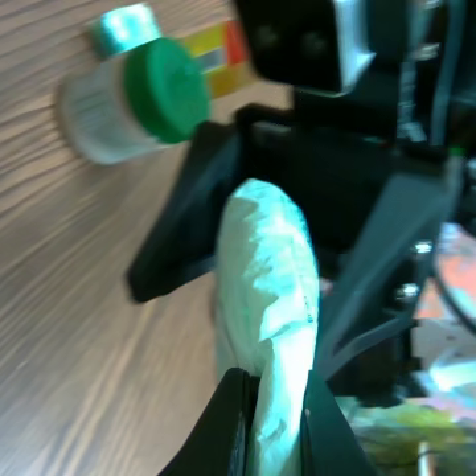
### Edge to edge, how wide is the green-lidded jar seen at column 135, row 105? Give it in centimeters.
approx. 6.3 cm

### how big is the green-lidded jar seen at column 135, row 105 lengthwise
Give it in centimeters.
approx. 10.0 cm

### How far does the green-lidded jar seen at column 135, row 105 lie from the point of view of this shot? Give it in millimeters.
approx. 266 mm

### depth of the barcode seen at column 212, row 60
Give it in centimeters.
approx. 35.9 cm

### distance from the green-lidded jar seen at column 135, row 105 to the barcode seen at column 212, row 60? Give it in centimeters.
approx. 12.0 cm

